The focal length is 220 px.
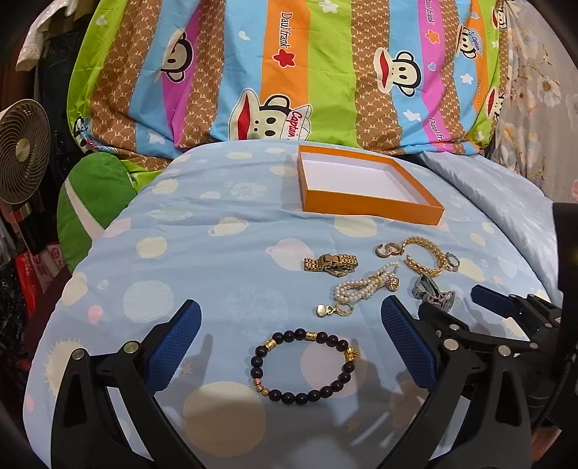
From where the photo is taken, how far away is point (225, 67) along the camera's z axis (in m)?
0.469

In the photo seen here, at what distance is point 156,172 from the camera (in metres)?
0.487

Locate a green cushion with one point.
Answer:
[94,194]

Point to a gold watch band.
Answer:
(330, 262)

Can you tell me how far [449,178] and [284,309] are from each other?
543mm

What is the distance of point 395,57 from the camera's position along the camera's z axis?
1.689ft

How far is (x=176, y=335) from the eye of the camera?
8.1 cm

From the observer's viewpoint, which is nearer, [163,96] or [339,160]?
[339,160]

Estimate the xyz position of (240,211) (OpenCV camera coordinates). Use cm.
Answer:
(-5.8, -2.8, 26.2)

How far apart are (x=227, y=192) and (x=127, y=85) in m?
0.432

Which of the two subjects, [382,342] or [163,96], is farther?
[163,96]

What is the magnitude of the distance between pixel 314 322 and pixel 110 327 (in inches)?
6.56

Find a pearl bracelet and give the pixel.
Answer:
(365, 288)

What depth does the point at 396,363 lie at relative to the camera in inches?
5.05

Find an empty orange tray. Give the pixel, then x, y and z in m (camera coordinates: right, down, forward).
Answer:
(368, 206), at (0.099, -0.035, 0.261)

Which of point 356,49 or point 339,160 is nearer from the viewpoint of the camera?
point 339,160

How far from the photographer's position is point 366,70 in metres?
0.520

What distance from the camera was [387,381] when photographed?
118 millimetres

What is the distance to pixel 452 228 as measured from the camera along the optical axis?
0.910 ft

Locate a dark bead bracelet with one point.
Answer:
(301,362)

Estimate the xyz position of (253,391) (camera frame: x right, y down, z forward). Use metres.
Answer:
(-0.022, 0.098, 0.112)

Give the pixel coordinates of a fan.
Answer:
(21, 147)

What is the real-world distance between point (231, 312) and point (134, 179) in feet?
1.634
